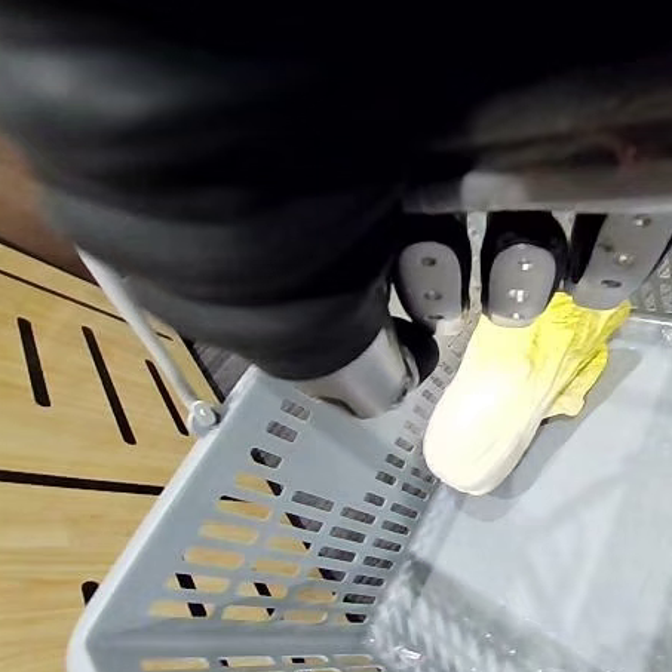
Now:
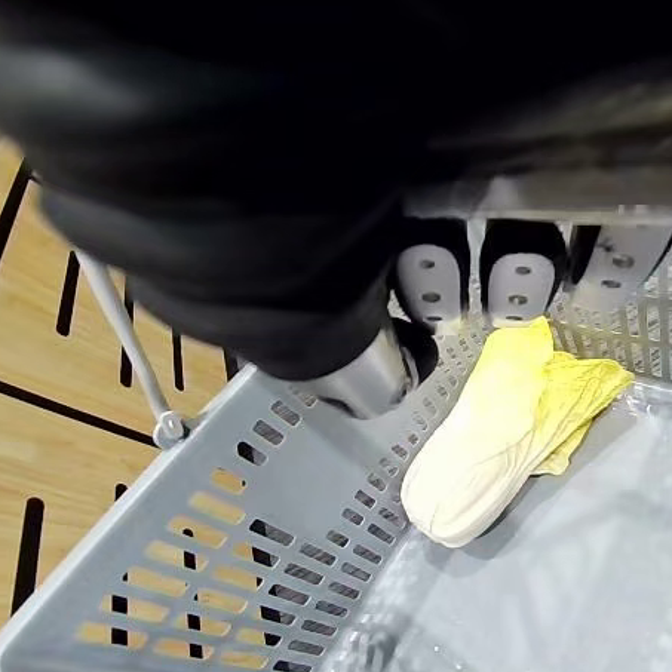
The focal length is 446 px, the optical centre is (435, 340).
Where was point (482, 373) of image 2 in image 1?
hidden
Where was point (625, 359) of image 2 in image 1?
out of view
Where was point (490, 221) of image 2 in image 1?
on the gripper
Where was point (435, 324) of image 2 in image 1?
on the gripper
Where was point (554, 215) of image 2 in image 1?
on the gripper
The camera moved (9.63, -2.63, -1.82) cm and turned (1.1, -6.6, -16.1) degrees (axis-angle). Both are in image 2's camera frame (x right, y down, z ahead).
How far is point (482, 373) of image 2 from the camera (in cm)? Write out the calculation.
In image 1: hidden, so can't triangulate
Depth by eye ≈ 31.1 cm
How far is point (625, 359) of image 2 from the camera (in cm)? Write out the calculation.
In image 1: out of view, so can't triangulate
Depth by eye ≈ 31.0 cm
